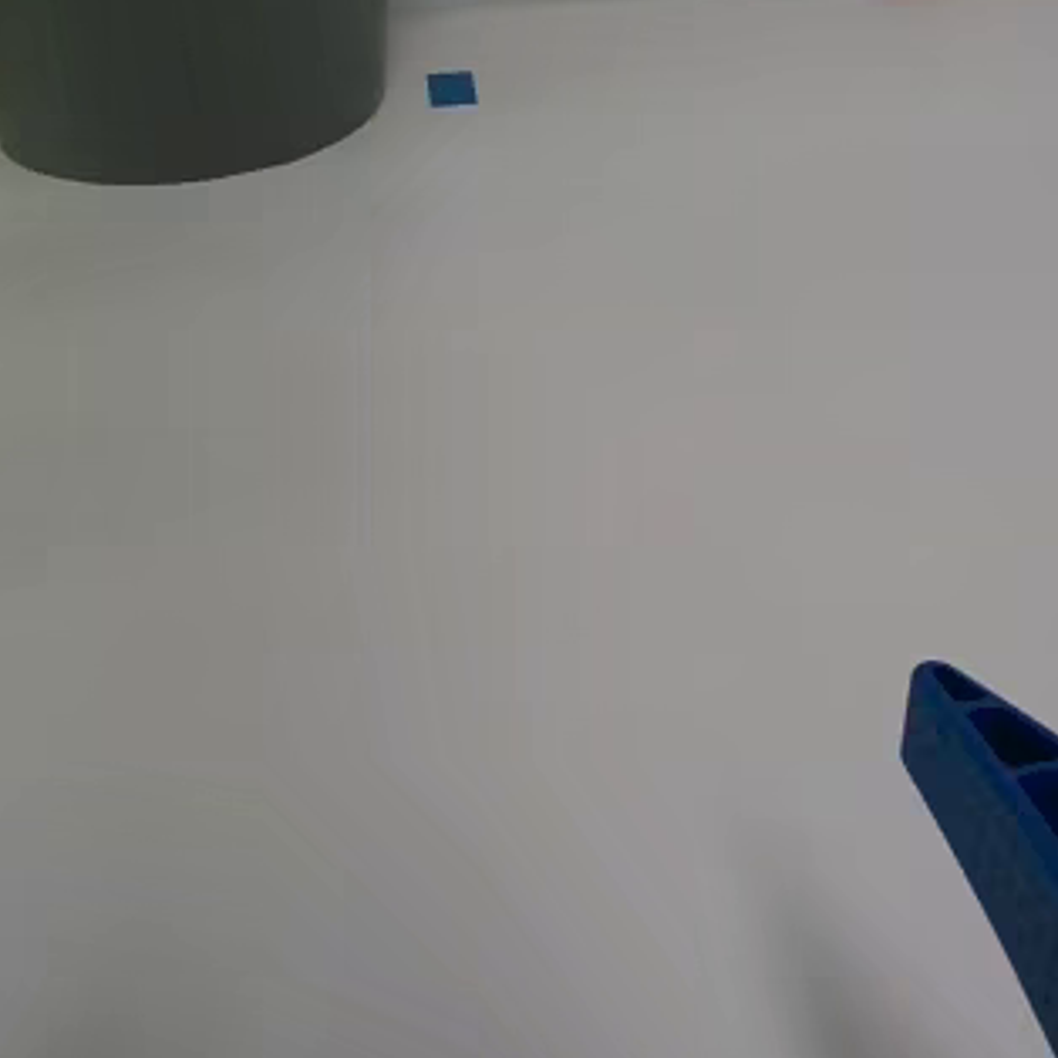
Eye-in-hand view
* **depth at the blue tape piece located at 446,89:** 0.54 m
